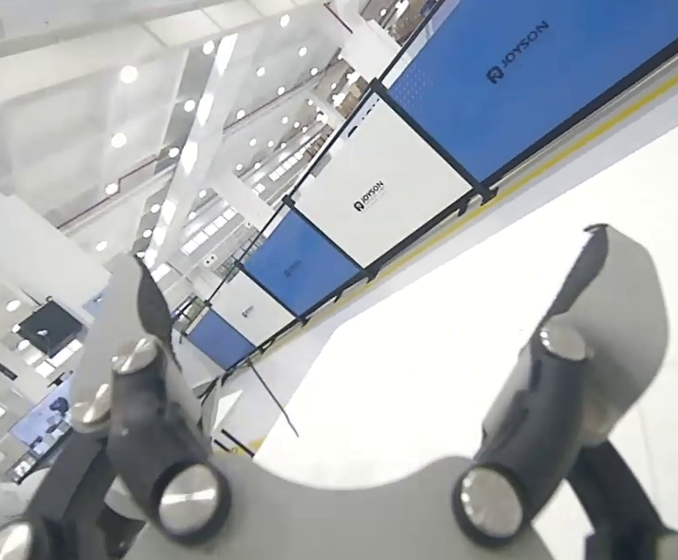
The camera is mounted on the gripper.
Question: In this picture, how far from the camera is the spot at pixel (583, 223)? (Unit: m)
Answer: about 0.40 m

Question: Looking at this photo, is the spot at pixel (249, 108) or the spot at pixel (372, 153) farther from where the picture was taken?
Answer: the spot at pixel (249, 108)

Question: How far from the camera would you say the spot at pixel (11, 398) is? (Unit: m)
Answer: about 6.04 m

Question: How much distance separates the camera from the spot at pixel (361, 2)? (Unit: m)
Answer: about 6.61 m

Question: Can you tell if the spot at pixel (140, 66) is more than 3 m away from the camera?
Answer: yes

